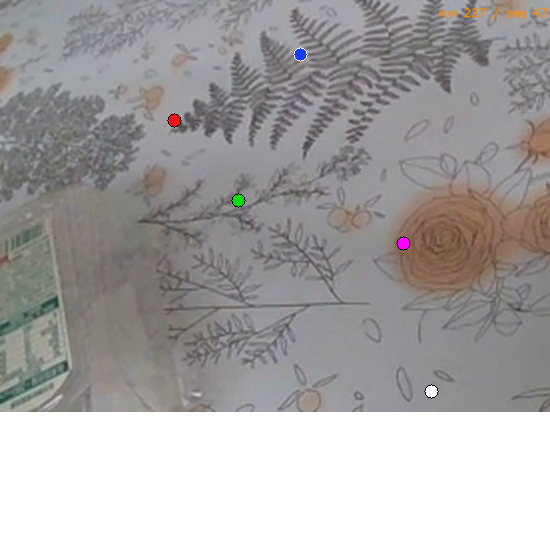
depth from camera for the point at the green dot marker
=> 343 millimeters
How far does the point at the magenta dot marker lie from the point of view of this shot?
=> 292 millimeters
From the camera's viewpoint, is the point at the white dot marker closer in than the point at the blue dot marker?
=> Yes
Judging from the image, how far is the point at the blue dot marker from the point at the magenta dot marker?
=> 131 millimeters
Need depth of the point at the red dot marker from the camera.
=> 395 millimeters
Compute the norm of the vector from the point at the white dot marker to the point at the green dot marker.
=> 129 millimeters
